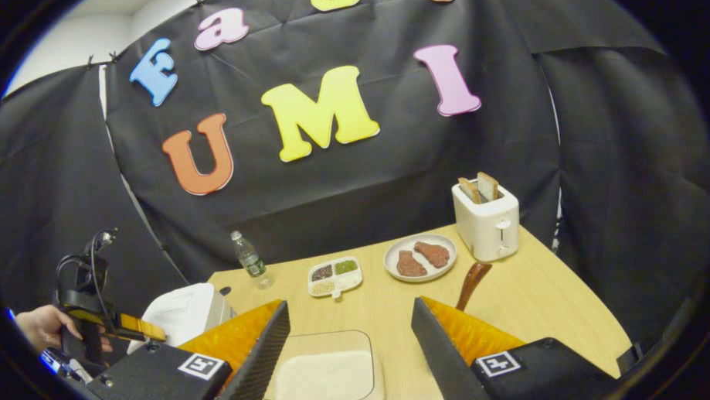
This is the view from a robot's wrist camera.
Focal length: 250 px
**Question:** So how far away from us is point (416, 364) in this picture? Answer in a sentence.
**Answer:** The range from the camera to point (416, 364) is 13.8 inches.

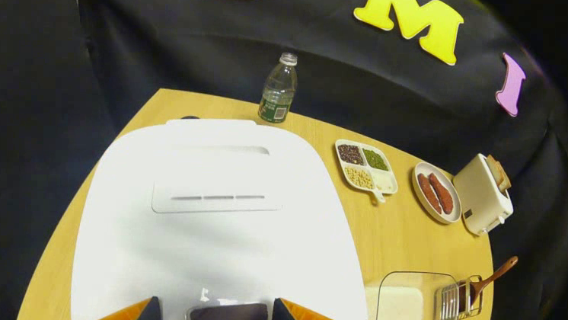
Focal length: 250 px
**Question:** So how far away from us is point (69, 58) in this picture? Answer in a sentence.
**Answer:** The range from the camera to point (69, 58) is 16.9 inches.

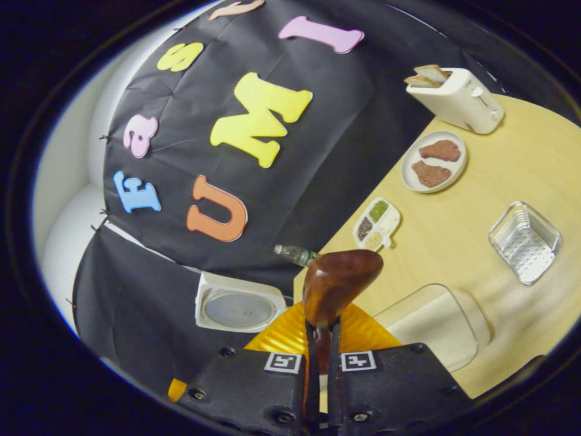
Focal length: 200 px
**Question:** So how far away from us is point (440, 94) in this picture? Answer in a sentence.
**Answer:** The range from the camera to point (440, 94) is 8.7 inches.

